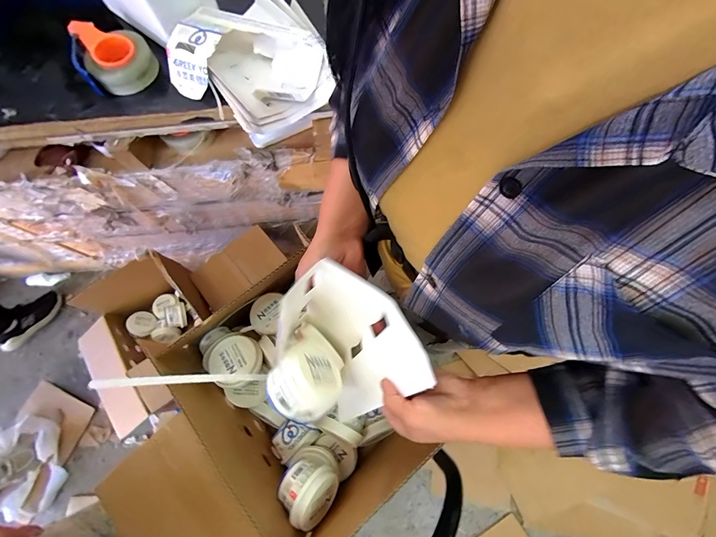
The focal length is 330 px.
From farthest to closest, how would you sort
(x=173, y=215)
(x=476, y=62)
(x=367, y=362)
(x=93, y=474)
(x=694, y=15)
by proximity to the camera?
(x=93, y=474) → (x=173, y=215) → (x=367, y=362) → (x=476, y=62) → (x=694, y=15)

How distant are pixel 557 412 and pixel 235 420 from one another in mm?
507

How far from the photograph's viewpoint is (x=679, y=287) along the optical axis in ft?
0.491

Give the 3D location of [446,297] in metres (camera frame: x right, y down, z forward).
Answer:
(0.069, 0.023, 0.254)

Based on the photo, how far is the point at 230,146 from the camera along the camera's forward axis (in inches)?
33.81

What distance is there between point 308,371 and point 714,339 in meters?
0.321

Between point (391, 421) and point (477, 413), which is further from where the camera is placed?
point (391, 421)

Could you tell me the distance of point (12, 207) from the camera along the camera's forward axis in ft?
2.883

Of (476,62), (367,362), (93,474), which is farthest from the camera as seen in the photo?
(93,474)

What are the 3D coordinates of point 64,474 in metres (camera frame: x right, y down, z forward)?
(-1.055, 0.739, 1.180)

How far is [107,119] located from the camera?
2.199 ft

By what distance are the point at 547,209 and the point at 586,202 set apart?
0.69 inches

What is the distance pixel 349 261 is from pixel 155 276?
87.5cm

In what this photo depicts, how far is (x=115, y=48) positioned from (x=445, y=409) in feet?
2.946

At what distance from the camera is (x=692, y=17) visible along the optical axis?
11.1cm

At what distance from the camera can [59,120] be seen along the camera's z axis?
680 mm

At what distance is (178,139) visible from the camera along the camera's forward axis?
0.757 m

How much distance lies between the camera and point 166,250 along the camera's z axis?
122.4cm

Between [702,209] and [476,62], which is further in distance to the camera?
[476,62]

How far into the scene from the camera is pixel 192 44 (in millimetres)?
647

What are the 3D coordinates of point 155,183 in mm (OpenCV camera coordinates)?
(-511, -215, 830)

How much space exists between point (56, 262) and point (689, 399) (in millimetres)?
1757

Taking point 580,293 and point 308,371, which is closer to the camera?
point 580,293
